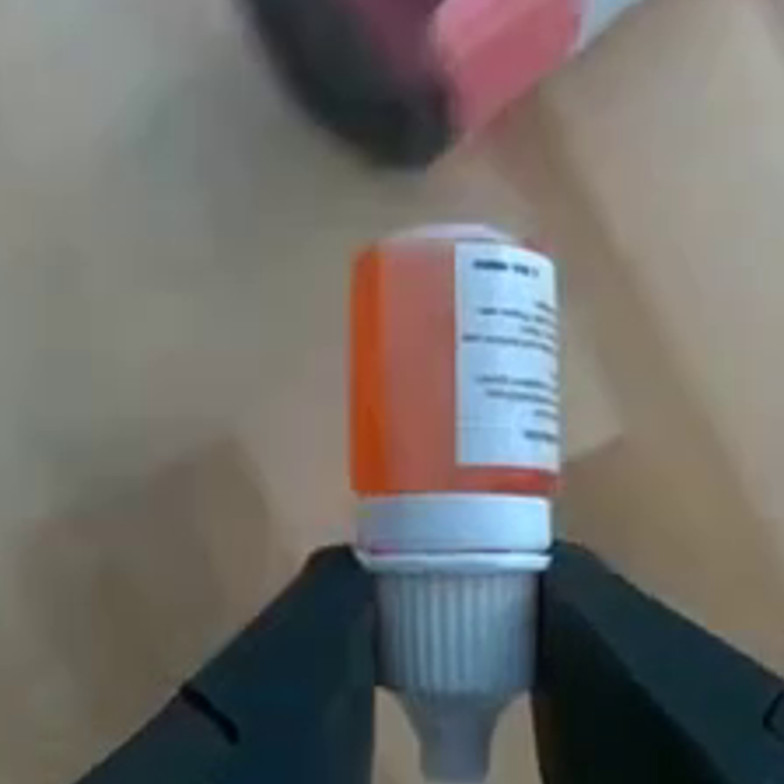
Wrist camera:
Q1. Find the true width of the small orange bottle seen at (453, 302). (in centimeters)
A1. roughly 1.7 cm

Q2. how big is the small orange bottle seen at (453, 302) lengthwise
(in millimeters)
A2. 48 mm end to end.

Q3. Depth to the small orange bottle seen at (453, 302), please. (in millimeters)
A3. About 98 mm.

